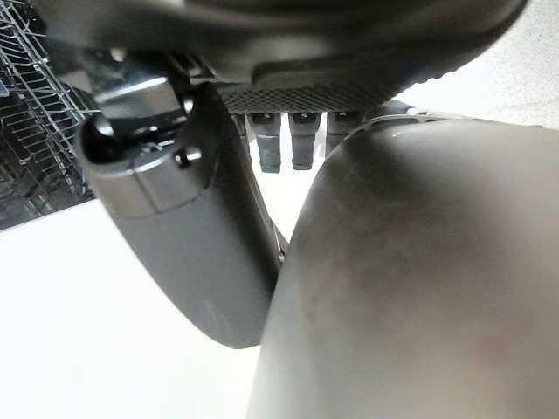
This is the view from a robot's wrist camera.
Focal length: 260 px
Tell me the distance between the camera and the surface at (372, 91). No need to be exact. 6 cm
What's the camera's distance to the surface at (385, 276)? No need to be exact. 7 cm
Which is nearer to the camera, would you say: the surface at (484, 102) or the surface at (409, 234)? the surface at (409, 234)
Please tell me the depth of the surface at (389, 280) as seen from the camera. No need to be exact. 7 cm
Tell me the distance from the viewpoint to the surface at (323, 301). No need to be exact. 7 cm
How far from the camera would you say the surface at (276, 374) is? No need to be exact. 6 cm
